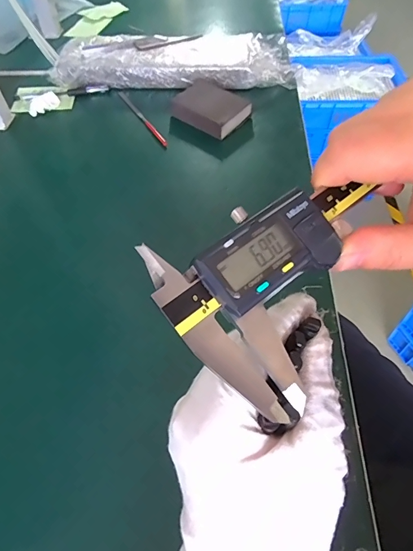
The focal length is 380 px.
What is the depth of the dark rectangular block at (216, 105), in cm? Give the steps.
Endpoints: (177, 93), (240, 124)
Real span ≈ 9.7 cm
Span in the image = √((240 - 177)² + (124 - 93)²) = 70 px
Depth = focal length · real span / span in the image = 380 · 9.7 / 70 = 52.7 cm
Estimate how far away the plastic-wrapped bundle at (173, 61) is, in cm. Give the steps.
Endpoints: (56, 61), (290, 61)
Real span ≈ 36.3 cm
Span in the image = 290 - 56 = 234 px
Depth = focal length · real span / span in the image = 380 · 36.3 / 234 = 58.9 cm
